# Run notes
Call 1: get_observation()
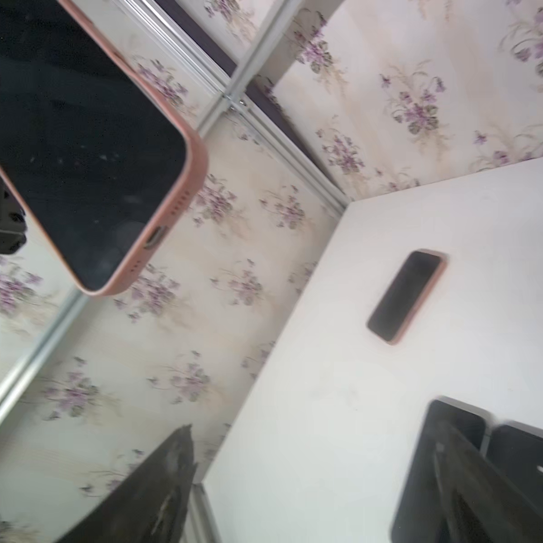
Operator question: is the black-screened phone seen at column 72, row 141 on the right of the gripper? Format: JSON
{"answer": false}
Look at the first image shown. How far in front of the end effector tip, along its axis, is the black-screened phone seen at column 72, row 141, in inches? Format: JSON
{"answer_in": 2.8}
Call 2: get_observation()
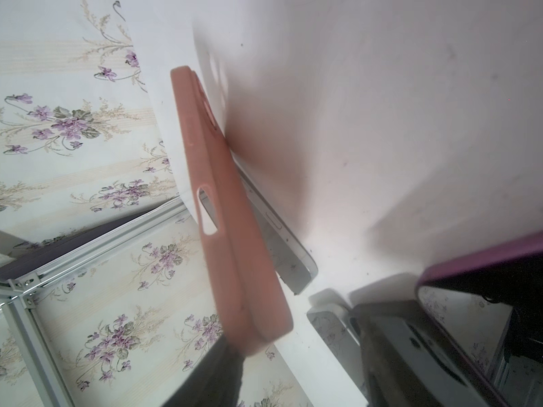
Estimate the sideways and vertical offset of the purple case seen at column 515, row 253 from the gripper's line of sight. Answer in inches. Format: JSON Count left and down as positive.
{"left_in": -2.2, "down_in": -2.0}
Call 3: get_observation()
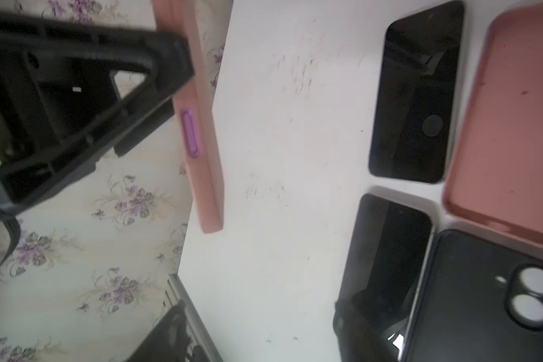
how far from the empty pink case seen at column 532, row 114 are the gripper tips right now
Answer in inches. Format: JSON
{"answer_in": 9.1}
